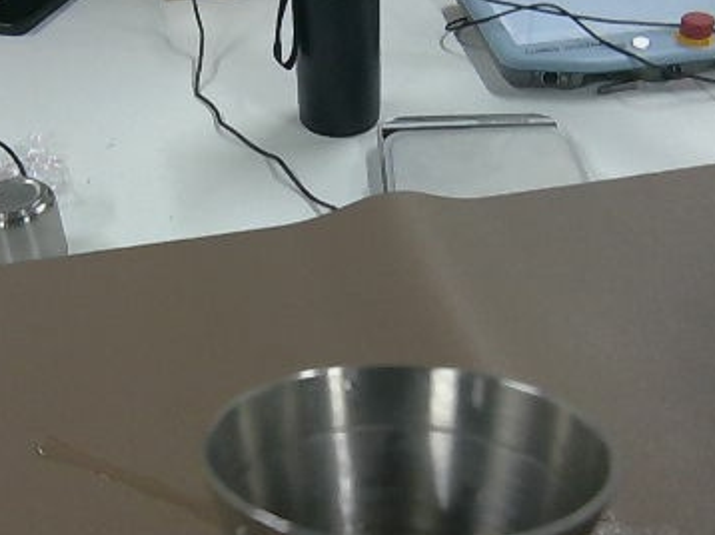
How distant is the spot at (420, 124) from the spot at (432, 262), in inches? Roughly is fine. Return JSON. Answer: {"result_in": 12}
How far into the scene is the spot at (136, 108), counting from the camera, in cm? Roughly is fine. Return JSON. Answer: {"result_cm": 83}
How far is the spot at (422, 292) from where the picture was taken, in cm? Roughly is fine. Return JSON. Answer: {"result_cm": 46}
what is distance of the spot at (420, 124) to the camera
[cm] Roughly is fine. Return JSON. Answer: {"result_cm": 76}
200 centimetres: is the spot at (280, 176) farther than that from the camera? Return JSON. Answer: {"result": false}
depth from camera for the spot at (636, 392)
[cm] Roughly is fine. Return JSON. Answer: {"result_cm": 41}
